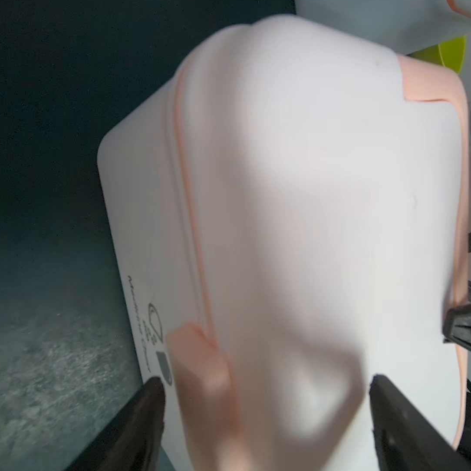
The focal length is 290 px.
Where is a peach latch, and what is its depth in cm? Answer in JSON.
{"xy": [201, 372], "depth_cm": 8.7}
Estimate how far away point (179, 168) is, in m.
0.081
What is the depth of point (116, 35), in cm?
17.7
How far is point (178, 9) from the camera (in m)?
0.200
